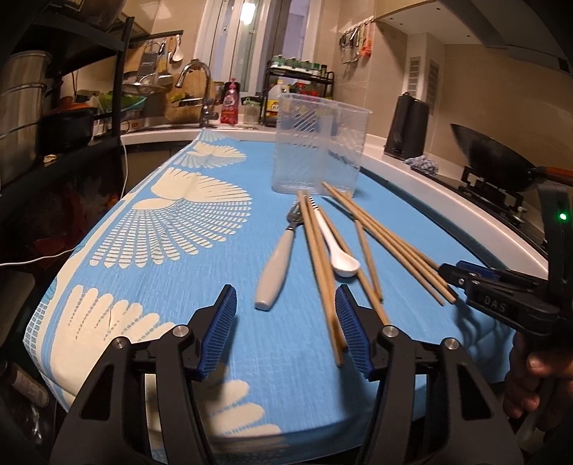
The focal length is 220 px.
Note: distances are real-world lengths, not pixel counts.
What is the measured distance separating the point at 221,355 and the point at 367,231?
212mm

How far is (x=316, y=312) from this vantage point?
0.144 m

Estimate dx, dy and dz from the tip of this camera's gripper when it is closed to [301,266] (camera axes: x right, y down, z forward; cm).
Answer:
(1.2, -0.6, 5.7)

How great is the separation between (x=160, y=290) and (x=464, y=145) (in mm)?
679

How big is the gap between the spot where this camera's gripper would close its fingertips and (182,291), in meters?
0.075

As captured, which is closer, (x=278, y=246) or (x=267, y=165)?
(x=278, y=246)

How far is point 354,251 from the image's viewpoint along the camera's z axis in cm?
21.4

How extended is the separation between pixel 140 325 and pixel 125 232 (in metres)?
0.111

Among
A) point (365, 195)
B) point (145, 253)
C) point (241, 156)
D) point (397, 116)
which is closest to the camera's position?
point (145, 253)

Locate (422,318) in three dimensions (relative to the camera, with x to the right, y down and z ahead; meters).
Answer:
(0.107, 0.068, 0.141)

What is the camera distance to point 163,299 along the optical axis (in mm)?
129

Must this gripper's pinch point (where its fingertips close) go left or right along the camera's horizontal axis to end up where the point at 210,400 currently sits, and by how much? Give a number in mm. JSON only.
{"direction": "left", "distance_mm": 38}

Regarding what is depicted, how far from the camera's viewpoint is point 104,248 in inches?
5.80

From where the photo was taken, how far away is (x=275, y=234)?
0.751ft

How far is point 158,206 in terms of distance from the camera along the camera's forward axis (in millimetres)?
232

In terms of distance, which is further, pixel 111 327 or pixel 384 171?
pixel 384 171

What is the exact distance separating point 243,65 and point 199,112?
0.469 m

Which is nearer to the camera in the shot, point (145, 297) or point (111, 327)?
point (111, 327)

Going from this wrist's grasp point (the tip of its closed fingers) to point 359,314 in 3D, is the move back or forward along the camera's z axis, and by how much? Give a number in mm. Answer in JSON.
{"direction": "back", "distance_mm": 45}

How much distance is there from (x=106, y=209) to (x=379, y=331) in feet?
3.163

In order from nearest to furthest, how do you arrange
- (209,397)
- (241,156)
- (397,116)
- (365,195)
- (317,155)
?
(209,397) < (317,155) < (365,195) < (241,156) < (397,116)

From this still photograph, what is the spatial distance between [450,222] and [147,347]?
421mm

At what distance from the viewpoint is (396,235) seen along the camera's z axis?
9.65 inches

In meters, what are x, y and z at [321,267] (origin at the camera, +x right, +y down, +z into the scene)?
(0.028, 0.028, 0.176)

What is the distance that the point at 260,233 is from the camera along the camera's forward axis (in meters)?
0.226

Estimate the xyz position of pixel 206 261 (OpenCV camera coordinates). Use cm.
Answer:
(-6.8, 2.4, 17.5)

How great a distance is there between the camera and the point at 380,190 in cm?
44.7
